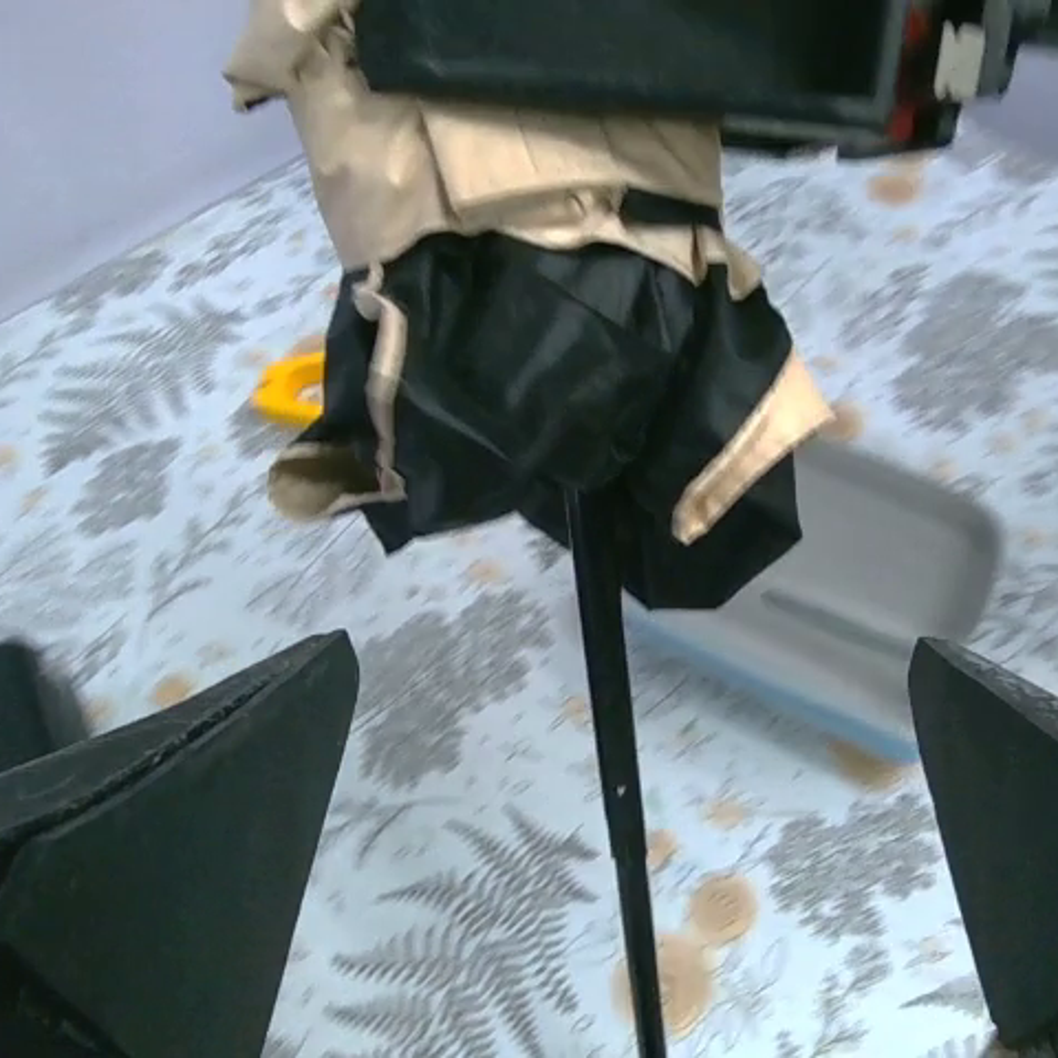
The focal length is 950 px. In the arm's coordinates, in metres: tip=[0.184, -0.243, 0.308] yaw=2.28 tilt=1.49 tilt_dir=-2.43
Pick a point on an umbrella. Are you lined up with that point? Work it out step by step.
Umbrella: at (569, 384)
Going straight down, the gripper lands at: (627, 1002)
Offset right in the picture ≈ -0.008 m
Offset up in the picture ≈ 0.027 m
Picture right, in the arm's axes = (cos(yaw), sin(yaw)) = (cos(2.28), sin(2.28)) = (-0.651, 0.759)
Picture up, in the arm's axes = (-sin(yaw), cos(yaw)) = (-0.759, -0.651)
Move = offset right * picture right + offset up * picture up = -0.008 * (-0.651, 0.759) + 0.027 * (-0.759, -0.651) = (-0.015, -0.024) m
Goal = tip + move = (0.184, -0.243) + (-0.015, -0.024) = (0.169, -0.267) m
Length of the move = sqrt((-0.015)^2 + (-0.024)^2) = 0.028 m
Lined up (within 0.02 m)? 0.028 >= 0.02, so no
